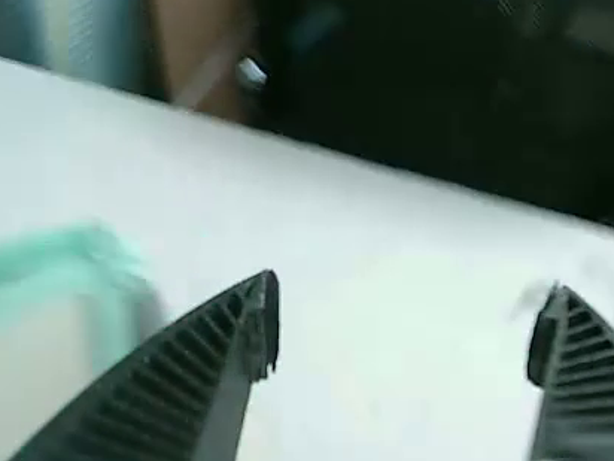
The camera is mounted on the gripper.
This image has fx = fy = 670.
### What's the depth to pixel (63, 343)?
0.401 m

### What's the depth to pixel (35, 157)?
0.511 m

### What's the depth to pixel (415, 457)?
0.371 m

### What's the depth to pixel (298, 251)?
0.467 m

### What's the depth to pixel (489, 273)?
0.467 m

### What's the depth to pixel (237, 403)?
0.117 m

